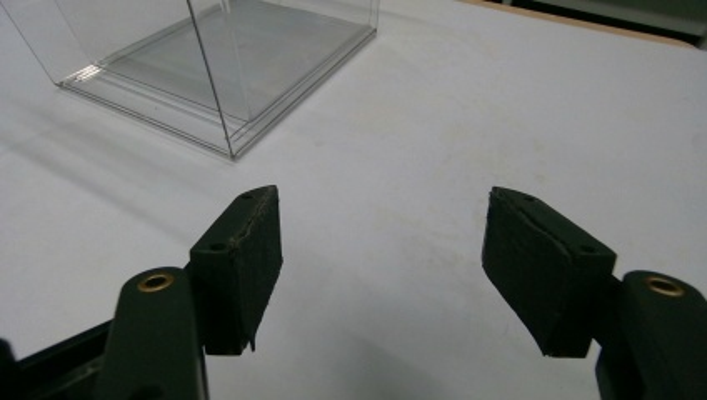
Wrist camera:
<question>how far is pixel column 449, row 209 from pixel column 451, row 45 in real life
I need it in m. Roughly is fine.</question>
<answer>Around 0.19 m.</answer>
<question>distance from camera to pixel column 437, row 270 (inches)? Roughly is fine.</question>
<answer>Around 7 in.</answer>
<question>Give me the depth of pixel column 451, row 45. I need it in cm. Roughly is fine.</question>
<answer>Around 31 cm.</answer>
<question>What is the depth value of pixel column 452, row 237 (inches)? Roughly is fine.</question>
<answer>Around 7 in.</answer>
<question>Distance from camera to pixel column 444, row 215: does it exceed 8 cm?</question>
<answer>Yes.</answer>
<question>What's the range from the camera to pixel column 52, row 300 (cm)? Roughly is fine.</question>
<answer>Around 15 cm.</answer>
